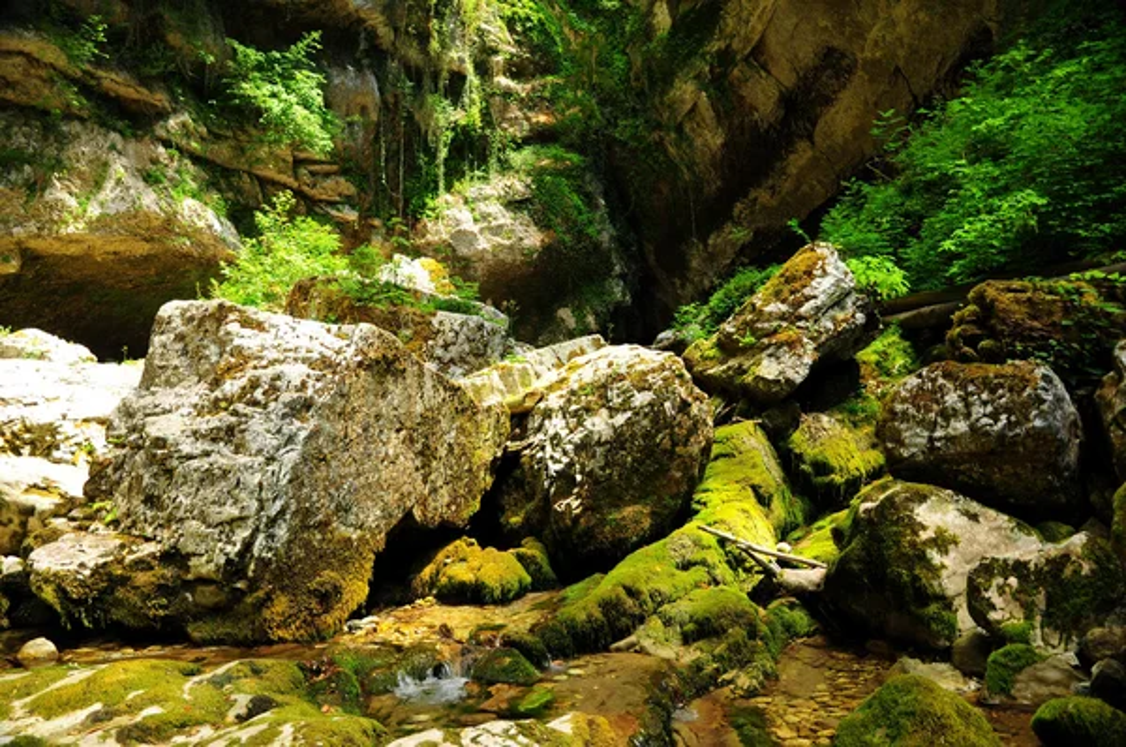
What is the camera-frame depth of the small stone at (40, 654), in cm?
466.4
